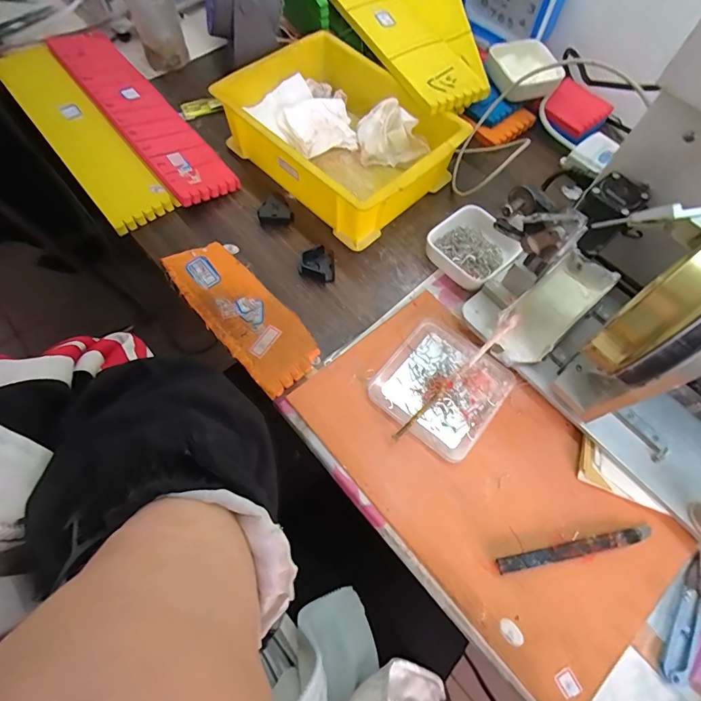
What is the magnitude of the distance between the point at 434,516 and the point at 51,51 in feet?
2.594

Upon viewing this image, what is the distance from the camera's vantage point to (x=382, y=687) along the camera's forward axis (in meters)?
0.326

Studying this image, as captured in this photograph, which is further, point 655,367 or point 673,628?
point 673,628

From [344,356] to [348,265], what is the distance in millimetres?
112

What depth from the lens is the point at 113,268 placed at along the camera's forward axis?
1118 millimetres

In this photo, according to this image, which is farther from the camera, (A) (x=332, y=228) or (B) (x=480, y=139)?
(B) (x=480, y=139)

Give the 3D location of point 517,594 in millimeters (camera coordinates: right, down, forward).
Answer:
(131, 192, 322)

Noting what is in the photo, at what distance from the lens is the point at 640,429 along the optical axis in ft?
1.174

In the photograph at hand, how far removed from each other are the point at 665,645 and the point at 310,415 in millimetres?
325

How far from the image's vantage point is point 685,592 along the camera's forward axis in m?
0.326

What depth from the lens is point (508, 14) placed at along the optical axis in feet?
1.873

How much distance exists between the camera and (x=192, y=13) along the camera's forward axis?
63.6 centimetres

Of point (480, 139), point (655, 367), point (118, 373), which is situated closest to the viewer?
point (118, 373)

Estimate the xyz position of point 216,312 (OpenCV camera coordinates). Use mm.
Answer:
(-134, -38, 411)

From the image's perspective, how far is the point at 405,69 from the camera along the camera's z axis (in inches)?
18.52

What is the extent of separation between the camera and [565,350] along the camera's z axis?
38.6cm

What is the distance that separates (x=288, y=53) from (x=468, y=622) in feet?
2.046

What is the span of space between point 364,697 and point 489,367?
0.291 metres

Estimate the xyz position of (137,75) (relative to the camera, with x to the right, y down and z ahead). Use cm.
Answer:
(-29.3, -37.8, 56.5)

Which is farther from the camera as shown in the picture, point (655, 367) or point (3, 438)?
point (655, 367)

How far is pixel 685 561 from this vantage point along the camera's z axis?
33.6 cm

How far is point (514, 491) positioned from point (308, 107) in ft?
1.579

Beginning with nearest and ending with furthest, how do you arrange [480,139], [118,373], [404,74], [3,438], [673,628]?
[3,438], [118,373], [673,628], [404,74], [480,139]
